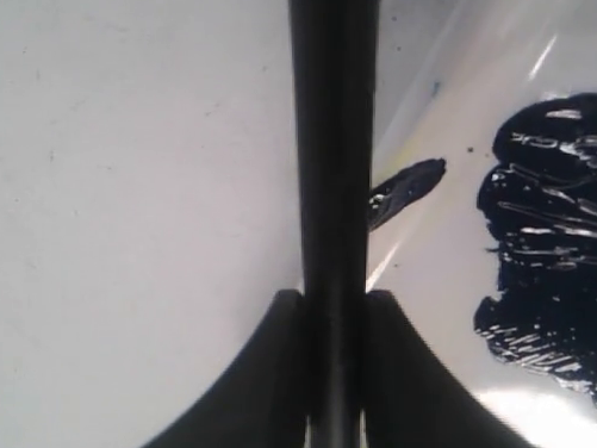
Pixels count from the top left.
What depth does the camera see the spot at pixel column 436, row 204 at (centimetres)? around 13.8 cm
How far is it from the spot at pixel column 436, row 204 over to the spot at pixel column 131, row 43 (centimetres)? around 8.0 cm
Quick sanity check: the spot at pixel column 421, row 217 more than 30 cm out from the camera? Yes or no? no
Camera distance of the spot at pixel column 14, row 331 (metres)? around 0.233 m
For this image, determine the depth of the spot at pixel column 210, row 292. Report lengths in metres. around 0.185 m
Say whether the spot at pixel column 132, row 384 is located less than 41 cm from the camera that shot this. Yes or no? yes
